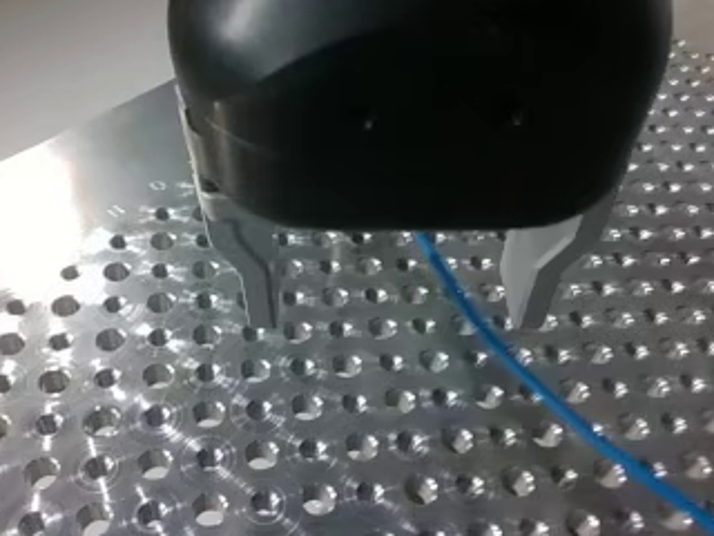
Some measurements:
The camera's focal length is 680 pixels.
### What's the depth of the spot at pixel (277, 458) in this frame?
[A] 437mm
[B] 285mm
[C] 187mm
[C] 187mm

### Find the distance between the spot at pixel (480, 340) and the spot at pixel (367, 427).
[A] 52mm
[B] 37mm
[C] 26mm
[A] 52mm

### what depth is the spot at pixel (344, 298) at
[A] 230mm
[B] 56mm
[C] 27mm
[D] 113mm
[A] 230mm

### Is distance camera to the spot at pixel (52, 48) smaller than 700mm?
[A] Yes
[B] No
[A] Yes

